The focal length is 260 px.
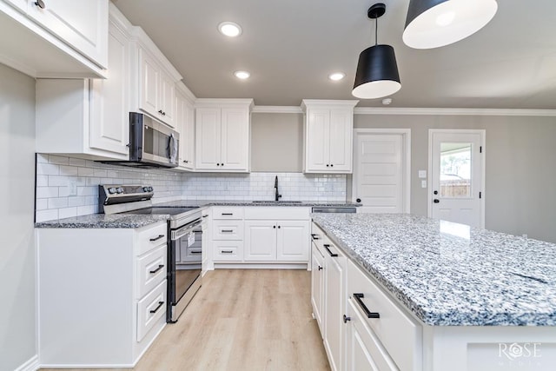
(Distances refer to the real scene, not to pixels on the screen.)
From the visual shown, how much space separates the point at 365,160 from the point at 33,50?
12.7 feet

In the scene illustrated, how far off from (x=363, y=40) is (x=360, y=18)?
0.30m

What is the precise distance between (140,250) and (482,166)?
4.84 metres

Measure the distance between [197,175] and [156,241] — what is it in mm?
2211

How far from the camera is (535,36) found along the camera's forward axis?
6.86 ft

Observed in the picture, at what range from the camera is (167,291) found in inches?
81.3

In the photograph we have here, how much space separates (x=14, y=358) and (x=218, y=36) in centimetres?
253

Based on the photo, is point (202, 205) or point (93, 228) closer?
point (93, 228)

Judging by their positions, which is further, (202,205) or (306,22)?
(202,205)

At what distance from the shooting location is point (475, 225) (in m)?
4.09

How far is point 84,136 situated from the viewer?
1.59 m

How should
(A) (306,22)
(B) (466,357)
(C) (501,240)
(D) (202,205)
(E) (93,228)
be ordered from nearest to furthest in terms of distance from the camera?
(B) (466,357)
(C) (501,240)
(E) (93,228)
(A) (306,22)
(D) (202,205)

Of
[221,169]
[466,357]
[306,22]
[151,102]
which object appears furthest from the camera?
[221,169]

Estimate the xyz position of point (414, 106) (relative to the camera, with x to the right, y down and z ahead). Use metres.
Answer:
(2.10, -1.21, 3.92)

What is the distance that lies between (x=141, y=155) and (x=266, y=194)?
2.24 metres

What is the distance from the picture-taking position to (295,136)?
13.3 feet

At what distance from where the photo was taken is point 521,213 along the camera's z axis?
4055 mm

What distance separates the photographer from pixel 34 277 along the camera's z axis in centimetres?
157

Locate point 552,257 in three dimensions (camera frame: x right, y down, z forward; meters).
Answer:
(0.97, 0.25, 0.90)

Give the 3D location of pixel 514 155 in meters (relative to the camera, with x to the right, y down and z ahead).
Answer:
(3.78, -0.47, 4.07)

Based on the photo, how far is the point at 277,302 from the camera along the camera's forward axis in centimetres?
248

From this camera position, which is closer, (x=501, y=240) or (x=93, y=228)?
(x=501, y=240)

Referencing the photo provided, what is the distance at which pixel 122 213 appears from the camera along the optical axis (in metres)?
2.21
